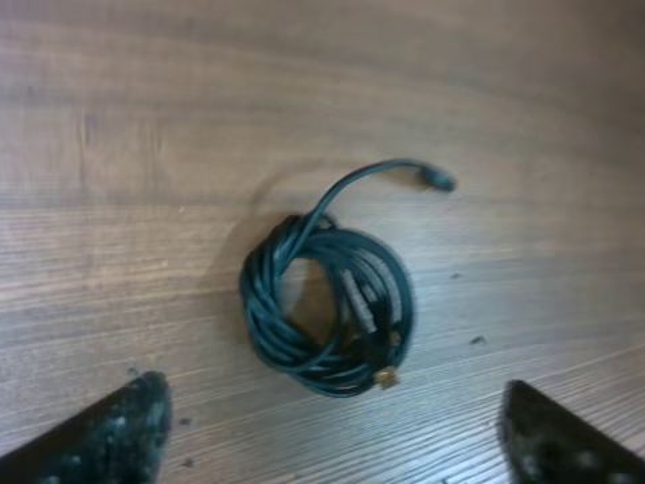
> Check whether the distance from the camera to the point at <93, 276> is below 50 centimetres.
Yes
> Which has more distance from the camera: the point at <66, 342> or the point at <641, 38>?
point at <641, 38>
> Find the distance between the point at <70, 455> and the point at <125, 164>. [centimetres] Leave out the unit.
21.1
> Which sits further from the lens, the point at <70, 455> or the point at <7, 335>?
point at <7, 335>
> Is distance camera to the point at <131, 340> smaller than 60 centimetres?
Yes
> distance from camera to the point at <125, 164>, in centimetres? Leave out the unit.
24.7
